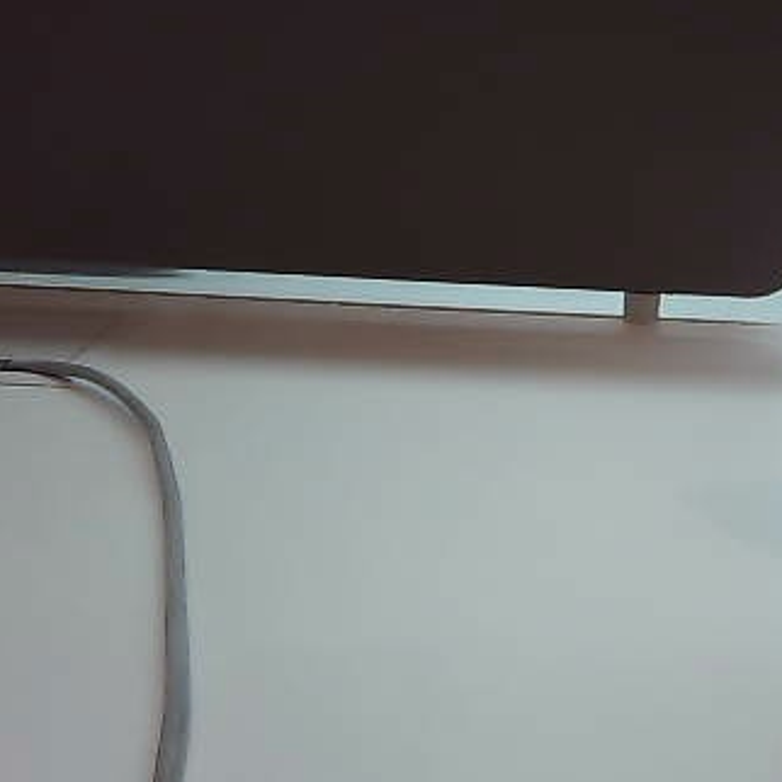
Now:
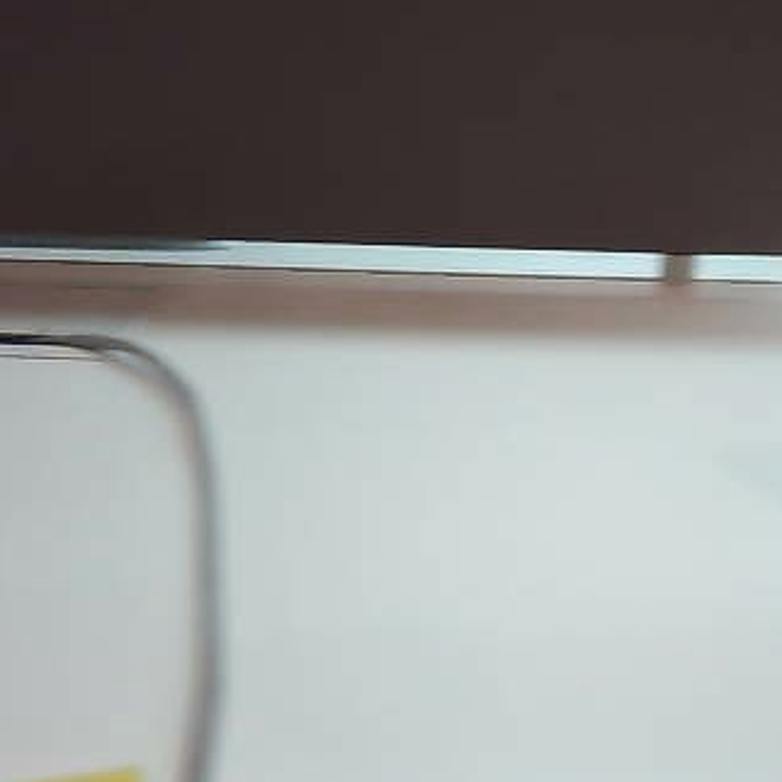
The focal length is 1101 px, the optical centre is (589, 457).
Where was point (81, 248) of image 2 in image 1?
[42, 273]
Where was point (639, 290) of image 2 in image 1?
[604, 327]
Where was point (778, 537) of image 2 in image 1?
[744, 577]
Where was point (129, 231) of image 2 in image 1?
[93, 257]
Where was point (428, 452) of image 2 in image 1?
[396, 486]
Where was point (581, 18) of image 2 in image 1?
[554, 61]
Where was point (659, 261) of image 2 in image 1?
[624, 299]
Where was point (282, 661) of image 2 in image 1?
[250, 697]
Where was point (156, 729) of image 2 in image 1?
[121, 766]
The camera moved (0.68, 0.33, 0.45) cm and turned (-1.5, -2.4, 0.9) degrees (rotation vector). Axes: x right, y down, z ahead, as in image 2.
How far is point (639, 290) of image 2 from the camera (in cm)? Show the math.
Match in image 1: (604, 327)
Lens distortion: small
Without the rotation = (604, 327) rotated by (1.5, 2.4, -0.9) degrees = (648, 297)
Parallax in x = 648 - 639 = 9 px, too small to triangulate
Depth by eye ≈ 68.9 cm
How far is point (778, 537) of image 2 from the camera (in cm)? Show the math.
Match in image 1: (744, 577)
Lens distortion: small
Without the rotation = (744, 577) rotated by (1.5, 2.4, -0.9) degrees = (793, 546)
Parallax in x = 793 - 778 = 15 px
Pixels from centre = 793 - 589 = 204 px
Depth = (focal length × move right - pixels from centre × move ahead) / parallax = (1101 × 0.68 - 204 × 0.45) / 15 = (748.68 - 91.8) / 15 = 656.88 / 15 = 43.8 cm
